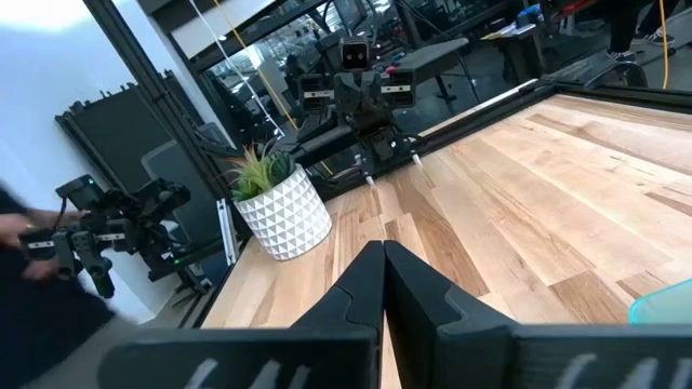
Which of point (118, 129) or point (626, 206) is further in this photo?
point (118, 129)

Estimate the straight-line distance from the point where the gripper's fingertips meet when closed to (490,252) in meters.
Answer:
0.306

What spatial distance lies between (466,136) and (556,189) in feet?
1.112

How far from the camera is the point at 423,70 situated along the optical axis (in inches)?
41.09

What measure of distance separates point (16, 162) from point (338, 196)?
2.644m

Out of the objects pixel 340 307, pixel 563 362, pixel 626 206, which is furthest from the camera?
pixel 626 206

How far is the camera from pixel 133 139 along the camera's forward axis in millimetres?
2890

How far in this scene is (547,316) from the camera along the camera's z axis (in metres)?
0.279

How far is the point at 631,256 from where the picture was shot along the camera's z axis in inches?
11.39

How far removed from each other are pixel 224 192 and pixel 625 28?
2.620 meters

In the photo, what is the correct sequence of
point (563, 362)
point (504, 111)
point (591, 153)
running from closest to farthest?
point (563, 362) → point (591, 153) → point (504, 111)

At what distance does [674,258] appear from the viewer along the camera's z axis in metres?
0.270

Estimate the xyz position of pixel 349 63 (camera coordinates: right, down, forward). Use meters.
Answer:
(-0.001, -0.225, 0.587)

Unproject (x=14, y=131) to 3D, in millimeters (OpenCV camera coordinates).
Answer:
(-2240, -438, 2310)

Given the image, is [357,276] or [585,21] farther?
[585,21]

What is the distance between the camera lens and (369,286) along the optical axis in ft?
0.239

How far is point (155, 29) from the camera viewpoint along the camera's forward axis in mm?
3331

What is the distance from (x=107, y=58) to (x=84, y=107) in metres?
0.529

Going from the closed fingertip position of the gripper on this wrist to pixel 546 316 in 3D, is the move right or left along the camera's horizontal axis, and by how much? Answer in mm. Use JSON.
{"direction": "right", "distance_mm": 147}

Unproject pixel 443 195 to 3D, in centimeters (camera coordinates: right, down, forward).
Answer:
(14.6, -0.3, 54.8)

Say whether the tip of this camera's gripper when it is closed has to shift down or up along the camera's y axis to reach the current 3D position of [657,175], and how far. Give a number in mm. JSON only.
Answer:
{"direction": "up", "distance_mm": 41}

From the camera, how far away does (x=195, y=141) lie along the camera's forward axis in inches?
28.60

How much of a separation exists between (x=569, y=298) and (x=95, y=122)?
3.356m

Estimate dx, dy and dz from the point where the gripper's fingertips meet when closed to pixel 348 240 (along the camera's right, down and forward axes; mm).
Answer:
(-14, 52, 455)

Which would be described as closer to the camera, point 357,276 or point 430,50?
point 357,276

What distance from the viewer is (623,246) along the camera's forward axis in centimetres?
30.2

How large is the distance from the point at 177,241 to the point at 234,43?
10.553 ft
